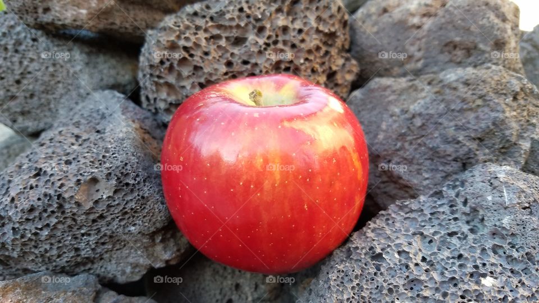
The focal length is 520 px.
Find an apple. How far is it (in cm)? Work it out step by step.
Pixel: (265, 172)
Edges: (161, 157), (365, 186)
Size in the image = sqrt((365 - 161)^2 + (186 - 157)^2) = 206 px
True size ≈ 7.9 cm
Depth = focal length * true size / size in the image = 520 * 7.9 / 206 = 19.9 cm
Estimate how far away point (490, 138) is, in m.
0.23
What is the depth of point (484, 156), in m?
0.23
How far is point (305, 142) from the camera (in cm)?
19.4
